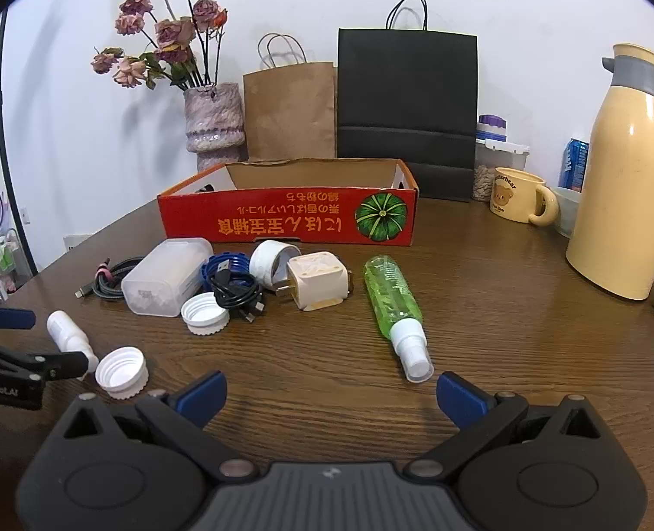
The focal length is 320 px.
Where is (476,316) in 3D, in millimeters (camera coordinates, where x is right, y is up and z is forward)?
(126, -42, 251)

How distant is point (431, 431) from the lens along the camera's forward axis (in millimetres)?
156

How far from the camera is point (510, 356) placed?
20.5 cm

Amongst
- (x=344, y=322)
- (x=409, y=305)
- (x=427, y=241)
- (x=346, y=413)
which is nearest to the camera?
(x=346, y=413)

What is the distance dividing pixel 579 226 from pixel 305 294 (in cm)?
34.7

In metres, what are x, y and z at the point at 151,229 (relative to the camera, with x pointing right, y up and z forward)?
(-0.291, 0.066, 0.480)

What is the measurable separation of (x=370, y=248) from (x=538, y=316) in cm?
19.8

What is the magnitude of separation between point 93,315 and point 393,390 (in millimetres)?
293

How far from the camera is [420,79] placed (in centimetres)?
48.0

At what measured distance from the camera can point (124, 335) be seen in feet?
0.78

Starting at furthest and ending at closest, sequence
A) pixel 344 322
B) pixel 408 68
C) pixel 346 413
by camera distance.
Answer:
1. pixel 408 68
2. pixel 344 322
3. pixel 346 413

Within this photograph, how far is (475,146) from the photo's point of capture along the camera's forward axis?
0.50 m

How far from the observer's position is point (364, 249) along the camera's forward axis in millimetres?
365

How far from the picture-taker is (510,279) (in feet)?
1.00

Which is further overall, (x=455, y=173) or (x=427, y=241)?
(x=455, y=173)

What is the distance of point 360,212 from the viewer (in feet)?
1.17

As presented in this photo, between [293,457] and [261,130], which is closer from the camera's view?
[293,457]

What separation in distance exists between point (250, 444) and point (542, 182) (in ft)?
1.80

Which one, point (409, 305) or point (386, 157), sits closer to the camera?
point (409, 305)

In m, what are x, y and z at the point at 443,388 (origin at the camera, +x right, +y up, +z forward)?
(0.049, -0.050, 0.121)

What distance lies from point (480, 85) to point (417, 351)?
622mm

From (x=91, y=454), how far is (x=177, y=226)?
387 mm

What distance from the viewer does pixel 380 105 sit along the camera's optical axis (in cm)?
51.9
